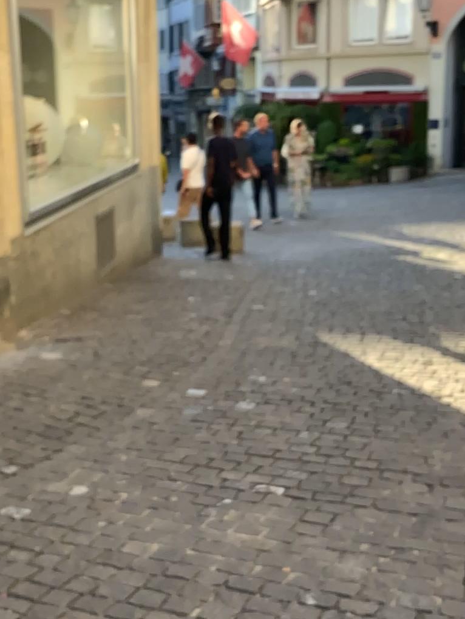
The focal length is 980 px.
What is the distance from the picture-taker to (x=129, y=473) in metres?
3.76

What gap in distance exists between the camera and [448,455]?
4.06m

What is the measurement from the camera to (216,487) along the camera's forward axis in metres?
3.66

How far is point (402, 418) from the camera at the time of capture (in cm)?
453

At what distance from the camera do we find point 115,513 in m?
3.37

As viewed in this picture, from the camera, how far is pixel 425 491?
3657 mm

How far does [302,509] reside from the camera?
3.46m
